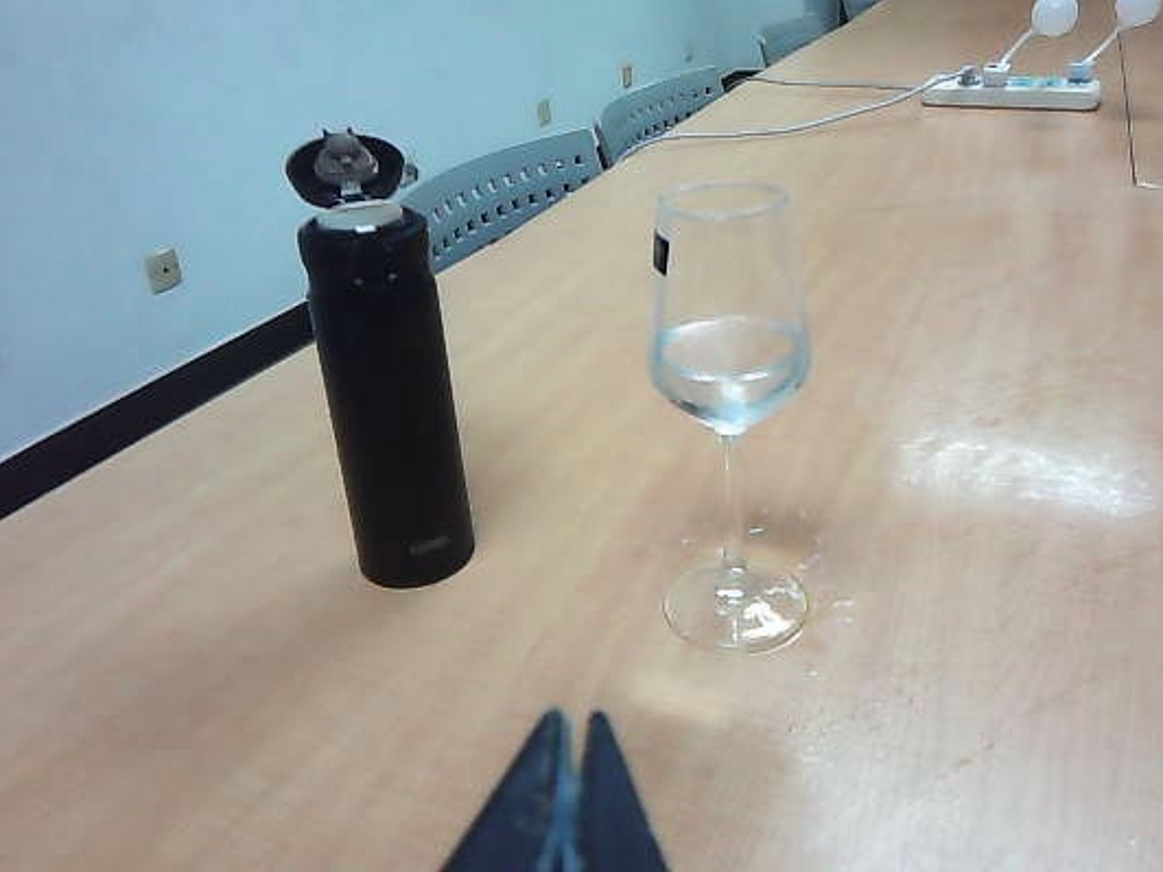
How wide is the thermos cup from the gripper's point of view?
64 millimeters
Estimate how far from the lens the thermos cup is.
515 millimeters
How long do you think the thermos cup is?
257 millimeters
